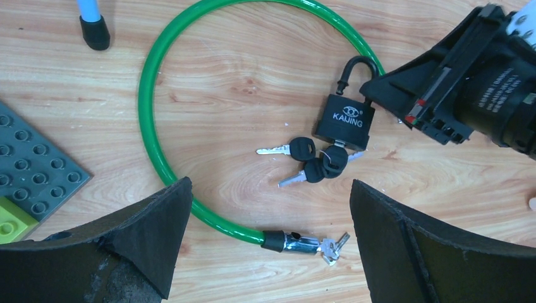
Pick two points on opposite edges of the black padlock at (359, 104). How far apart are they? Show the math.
Real size: about 4.7 cm
Opposite edges: (334, 94), (374, 110)
Size in pixels = sqrt((374 - 334)^2 + (110 - 94)^2) = 43 px
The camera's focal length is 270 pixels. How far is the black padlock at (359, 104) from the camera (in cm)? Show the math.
Depth = focal length * real size / size in pixels = 270 * 4.7 / 43 = 29.5 cm
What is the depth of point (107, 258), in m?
0.073
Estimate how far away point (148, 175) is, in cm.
24.7
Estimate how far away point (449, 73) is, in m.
0.200
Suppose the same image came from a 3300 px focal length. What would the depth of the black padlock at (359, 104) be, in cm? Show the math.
Depth = focal length * real size / size in pixels = 3300 * 4.7 / 43 = 360.7 cm
